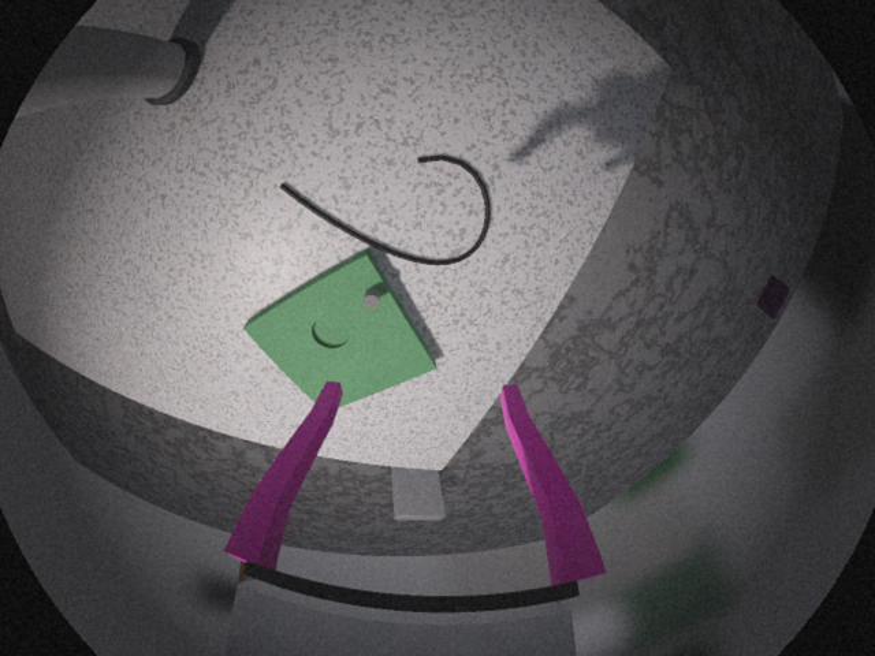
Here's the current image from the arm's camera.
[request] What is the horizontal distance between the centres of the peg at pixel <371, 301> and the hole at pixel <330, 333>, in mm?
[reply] 82 mm.
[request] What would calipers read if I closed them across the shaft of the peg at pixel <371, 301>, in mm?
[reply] 18 mm.
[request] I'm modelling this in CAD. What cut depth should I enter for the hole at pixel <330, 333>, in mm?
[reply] 7 mm.
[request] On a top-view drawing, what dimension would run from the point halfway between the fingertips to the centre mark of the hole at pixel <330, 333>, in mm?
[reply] 148 mm.
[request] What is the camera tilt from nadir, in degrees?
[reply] 36°.
